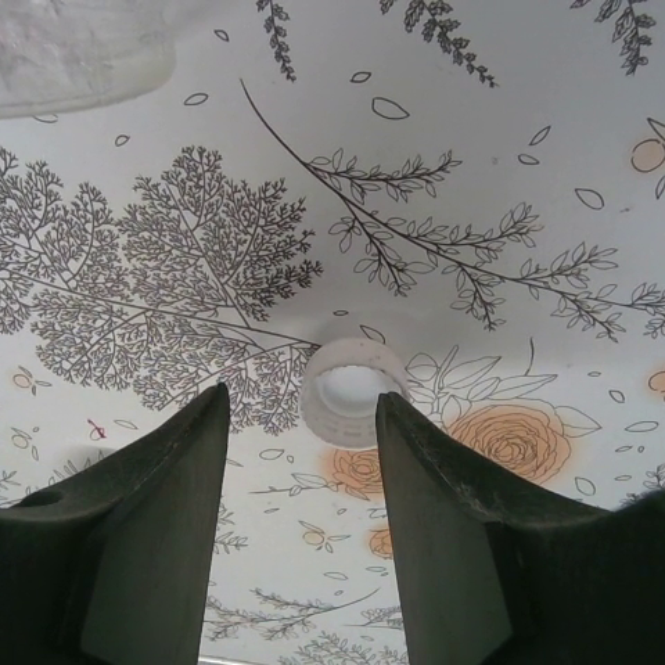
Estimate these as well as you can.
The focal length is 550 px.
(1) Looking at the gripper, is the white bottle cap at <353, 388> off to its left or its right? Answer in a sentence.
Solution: In this image, the white bottle cap at <353, 388> sits on the gripper's right.
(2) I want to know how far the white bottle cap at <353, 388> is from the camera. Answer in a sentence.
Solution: The white bottle cap at <353, 388> appears at a camera distance of 153 mm.
